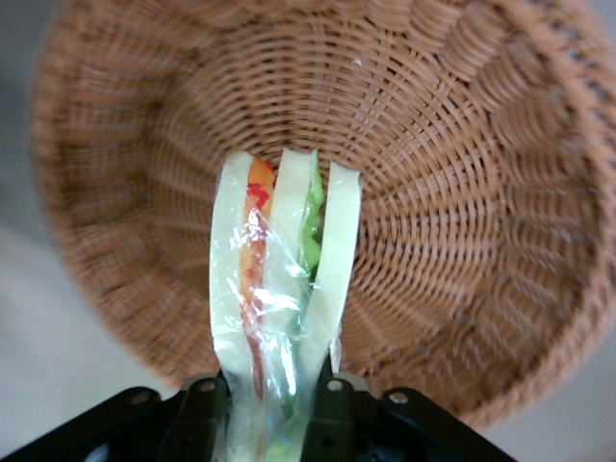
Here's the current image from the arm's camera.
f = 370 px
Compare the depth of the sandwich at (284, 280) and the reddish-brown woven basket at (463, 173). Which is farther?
The reddish-brown woven basket sits farther back.
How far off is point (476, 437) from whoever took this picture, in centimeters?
I'd say 9.2 centimeters.
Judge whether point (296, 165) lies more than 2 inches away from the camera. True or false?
True.
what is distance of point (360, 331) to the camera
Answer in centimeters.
Point (360, 331) sits about 24.8 centimeters away.
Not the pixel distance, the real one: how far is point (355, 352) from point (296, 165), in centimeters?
approx 16.0 centimeters
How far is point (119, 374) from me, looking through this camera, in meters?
The camera is 0.364 meters from point (119, 374).
